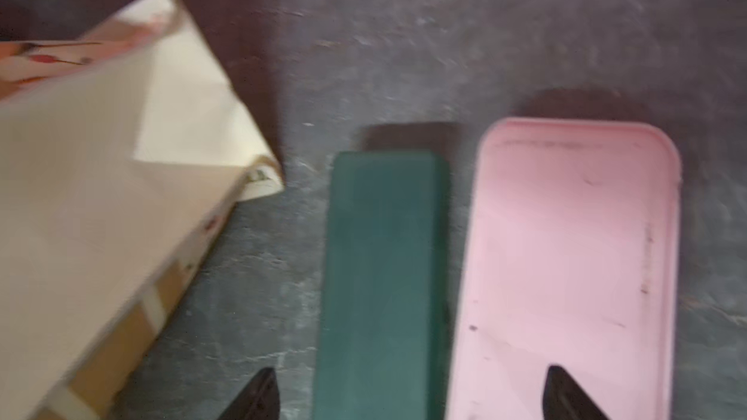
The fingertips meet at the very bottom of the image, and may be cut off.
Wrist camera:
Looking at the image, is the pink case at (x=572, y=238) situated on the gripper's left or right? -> I'd say right.
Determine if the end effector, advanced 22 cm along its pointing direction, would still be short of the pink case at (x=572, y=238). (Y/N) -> N
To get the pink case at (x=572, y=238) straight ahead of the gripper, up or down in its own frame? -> It's down in the gripper's frame.
